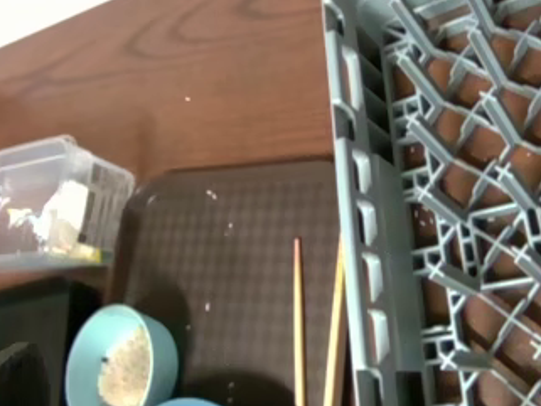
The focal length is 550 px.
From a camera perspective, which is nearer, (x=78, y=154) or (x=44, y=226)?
(x=78, y=154)

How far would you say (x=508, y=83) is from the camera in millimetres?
409

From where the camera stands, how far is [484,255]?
0.39 metres

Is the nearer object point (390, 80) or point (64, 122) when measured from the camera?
point (390, 80)

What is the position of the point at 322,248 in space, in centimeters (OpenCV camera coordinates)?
(4.8, 4.0, 48.6)

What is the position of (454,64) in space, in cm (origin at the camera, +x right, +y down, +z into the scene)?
(15.4, -11.6, 44.1)

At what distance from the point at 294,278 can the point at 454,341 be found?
15.9 centimetres

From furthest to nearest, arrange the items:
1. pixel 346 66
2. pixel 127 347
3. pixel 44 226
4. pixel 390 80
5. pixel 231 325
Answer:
pixel 44 226
pixel 127 347
pixel 231 325
pixel 390 80
pixel 346 66

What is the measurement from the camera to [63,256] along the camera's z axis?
624mm

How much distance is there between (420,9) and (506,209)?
20.3cm

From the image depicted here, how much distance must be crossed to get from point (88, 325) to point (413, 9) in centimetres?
44.1

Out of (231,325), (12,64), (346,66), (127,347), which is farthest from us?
(12,64)

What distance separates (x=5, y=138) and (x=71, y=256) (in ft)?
1.20

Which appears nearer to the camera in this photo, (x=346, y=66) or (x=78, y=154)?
(x=346, y=66)

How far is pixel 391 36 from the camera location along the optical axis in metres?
0.49

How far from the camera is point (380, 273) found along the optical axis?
1.240 feet

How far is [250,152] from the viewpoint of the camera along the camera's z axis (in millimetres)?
577

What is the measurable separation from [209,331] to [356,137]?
9.83 inches

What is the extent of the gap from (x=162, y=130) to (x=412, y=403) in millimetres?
438

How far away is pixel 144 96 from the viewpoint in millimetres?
711

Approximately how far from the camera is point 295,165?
0.53m

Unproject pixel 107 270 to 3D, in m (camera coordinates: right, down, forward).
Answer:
(-0.184, 0.077, 0.653)

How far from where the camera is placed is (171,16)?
72.9 centimetres
